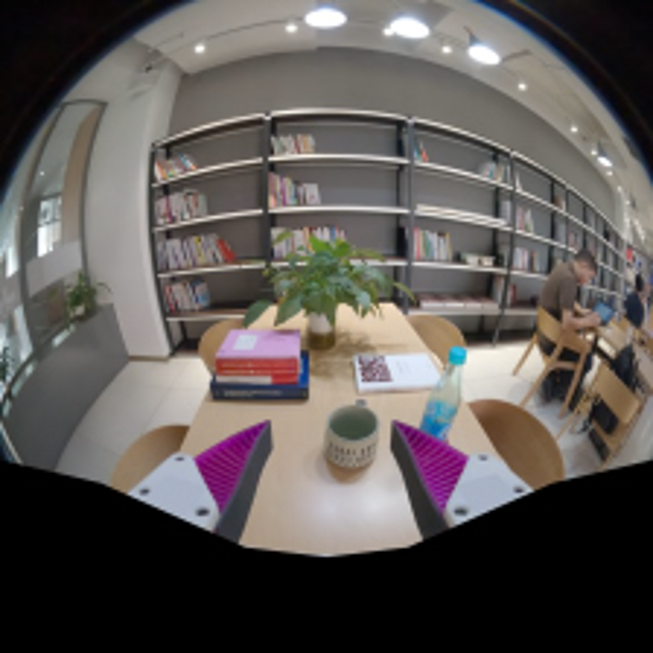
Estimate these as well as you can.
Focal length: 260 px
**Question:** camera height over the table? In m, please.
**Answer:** 0.421 metres.

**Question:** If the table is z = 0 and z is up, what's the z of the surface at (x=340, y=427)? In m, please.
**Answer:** 0.046 metres.

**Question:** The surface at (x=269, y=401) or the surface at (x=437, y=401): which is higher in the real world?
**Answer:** The surface at (x=437, y=401).

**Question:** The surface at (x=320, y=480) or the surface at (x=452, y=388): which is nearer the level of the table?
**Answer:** The surface at (x=320, y=480).

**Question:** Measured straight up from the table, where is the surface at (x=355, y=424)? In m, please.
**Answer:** 0.049 metres.

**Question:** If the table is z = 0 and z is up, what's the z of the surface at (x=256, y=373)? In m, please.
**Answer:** 0.078 metres.

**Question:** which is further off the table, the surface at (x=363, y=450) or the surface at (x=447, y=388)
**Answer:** The surface at (x=447, y=388).

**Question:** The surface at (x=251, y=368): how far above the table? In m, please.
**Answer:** 0.091 metres.

